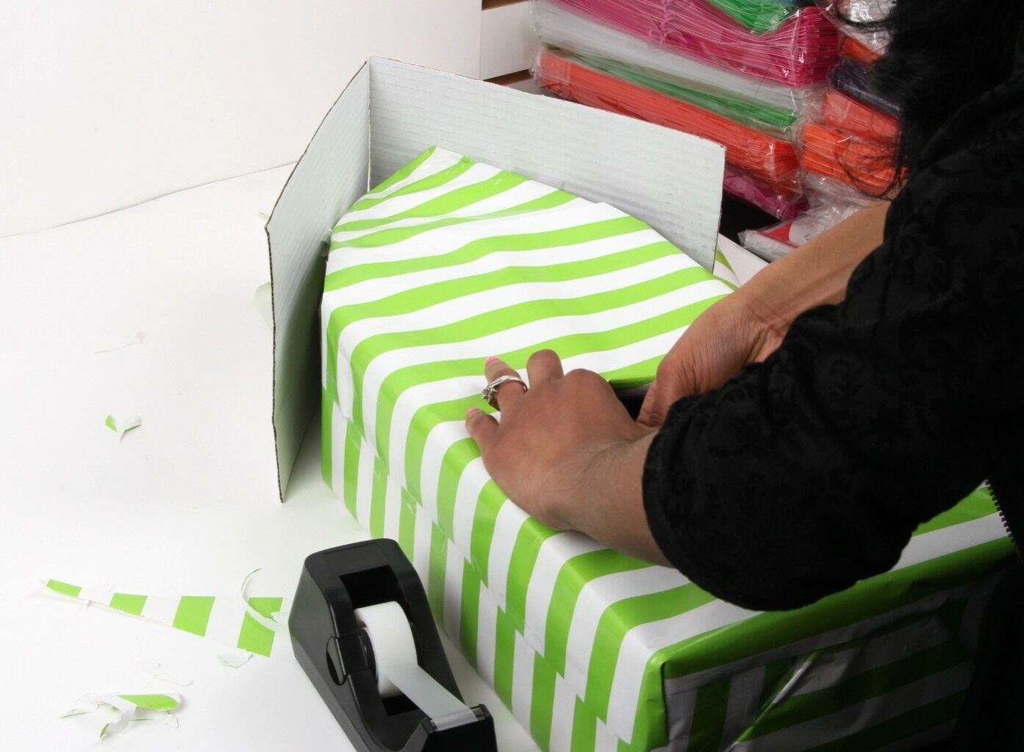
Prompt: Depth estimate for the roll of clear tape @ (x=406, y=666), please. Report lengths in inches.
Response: 48.9 inches

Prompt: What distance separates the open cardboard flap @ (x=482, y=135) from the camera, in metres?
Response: 1.691 metres

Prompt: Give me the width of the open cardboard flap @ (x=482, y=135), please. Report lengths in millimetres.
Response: 420 millimetres

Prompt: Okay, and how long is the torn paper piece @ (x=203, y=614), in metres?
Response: 0.185 metres

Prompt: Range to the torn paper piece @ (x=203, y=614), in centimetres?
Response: 134.8 centimetres

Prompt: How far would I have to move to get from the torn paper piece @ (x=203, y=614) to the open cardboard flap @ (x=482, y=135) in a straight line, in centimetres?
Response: 57.3 centimetres

